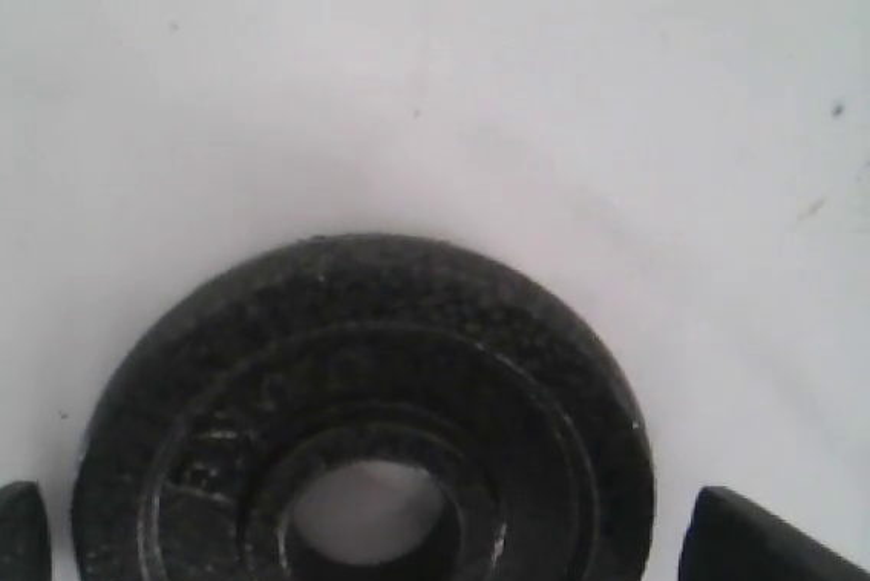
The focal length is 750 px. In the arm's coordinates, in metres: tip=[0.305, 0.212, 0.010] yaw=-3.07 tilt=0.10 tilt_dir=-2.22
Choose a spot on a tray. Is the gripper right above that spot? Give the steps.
Tray: at (348, 91)
Spot straight below the gripper: (368, 497)
Offset right in the image ≈ -0.004 m
Offset up in the image ≈ 0.067 m
Image right, in the arm's axes = (cos(yaw), sin(yaw)) = (cos(-3.07), sin(-3.07)) = (-0.997, -0.072)
Image up, in the arm's axes = (-sin(yaw), cos(yaw)) = (0.072, -0.997)
Move = offset right × image right + offset up × image up = -0.004 × (-0.997, -0.072) + 0.067 × (0.072, -0.997) = (0.009, -0.067) m
Target = tip + move = (0.305, 0.212) + (0.009, -0.067) = (0.314, 0.145) m
Distance to move = √(0.009² + (-0.067)²) = 0.068 m
Lined up (within 0.02 m)? 0.068 ≥ 0.02, so no
